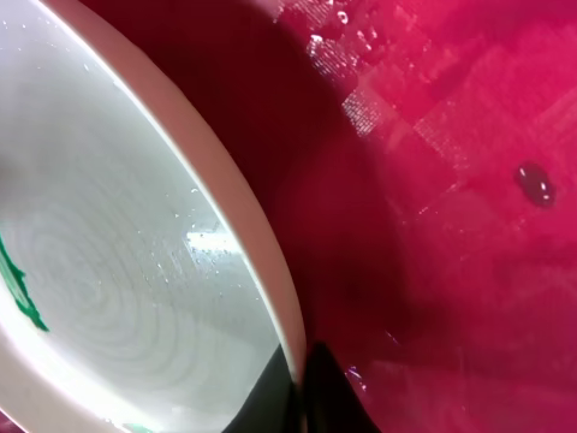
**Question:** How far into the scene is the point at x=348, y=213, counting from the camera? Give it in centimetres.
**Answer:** 8.4

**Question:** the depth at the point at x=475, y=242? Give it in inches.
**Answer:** 2.9

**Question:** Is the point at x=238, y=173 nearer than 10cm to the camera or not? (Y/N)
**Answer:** Y

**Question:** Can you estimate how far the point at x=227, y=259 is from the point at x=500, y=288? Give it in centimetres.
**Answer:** 6.3

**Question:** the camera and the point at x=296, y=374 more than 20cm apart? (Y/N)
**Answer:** N

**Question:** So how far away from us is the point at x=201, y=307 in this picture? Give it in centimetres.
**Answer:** 11.6

